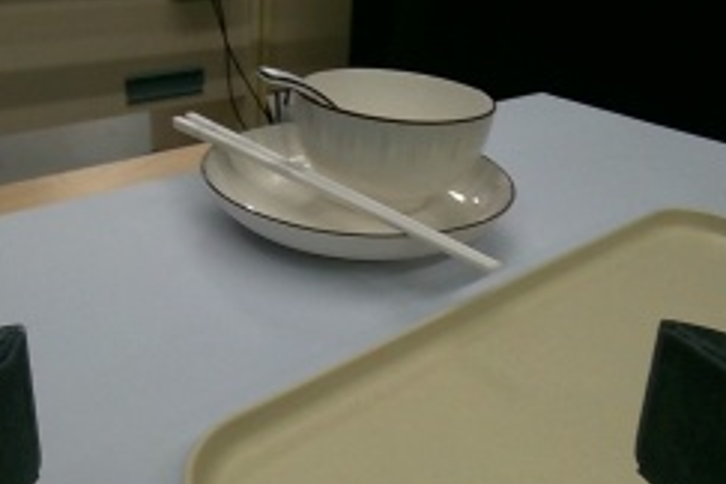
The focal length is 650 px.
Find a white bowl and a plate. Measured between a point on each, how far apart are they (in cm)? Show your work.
White bowl: pixel (392, 144), depth ≈ 32.9 cm
Plate: pixel (306, 234), depth ≈ 31.2 cm
Offset in the image plane ≈ 6.6 cm
Depth offset = 32.9 − 31.2 = 1.7 cm
Total distance = √(offset in the image plane² + depth offset²) = √(6.6² + 1.7²) = 6.8 cm
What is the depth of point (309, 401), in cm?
24.0
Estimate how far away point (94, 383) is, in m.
0.255
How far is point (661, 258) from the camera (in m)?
0.364
